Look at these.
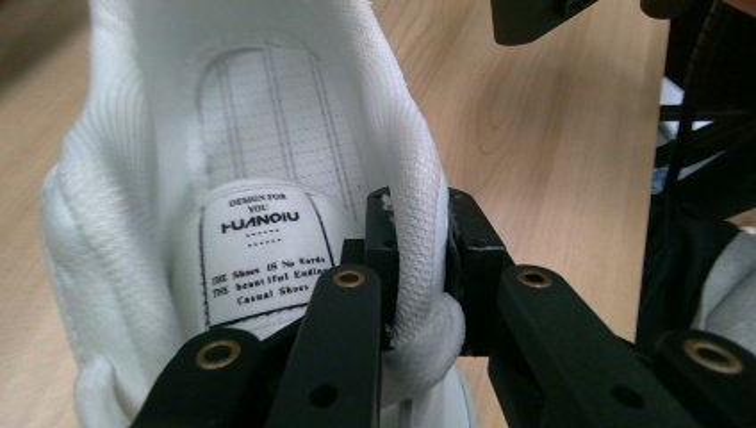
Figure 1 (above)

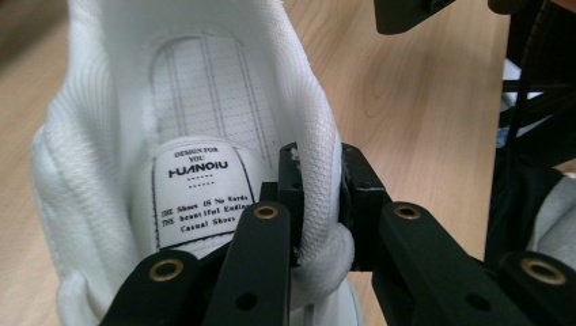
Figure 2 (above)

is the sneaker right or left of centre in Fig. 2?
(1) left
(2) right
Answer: (1)
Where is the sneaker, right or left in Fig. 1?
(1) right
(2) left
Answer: (2)
